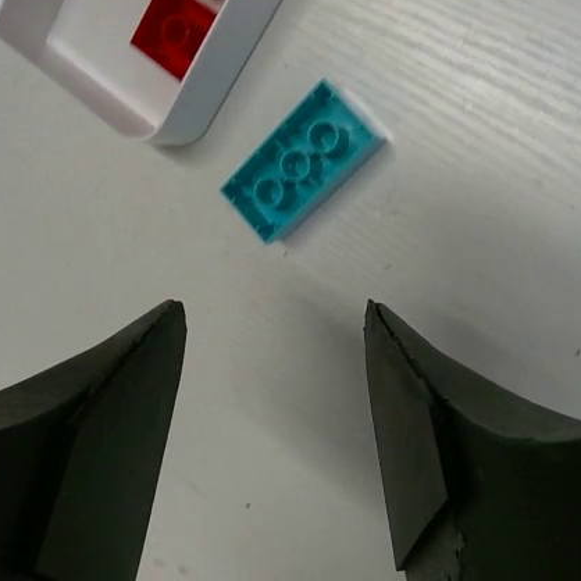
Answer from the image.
Input: How far in front of the end effector tip, along its axis, is the blue brick?
Output: I'd say 3.6 inches.
Input: The small red lego at (177, 21) within 2 inches of the fingers' ends?
Output: no
Input: Does the blue brick lie left or right of the jaws?
Output: For the blue brick, it's right.
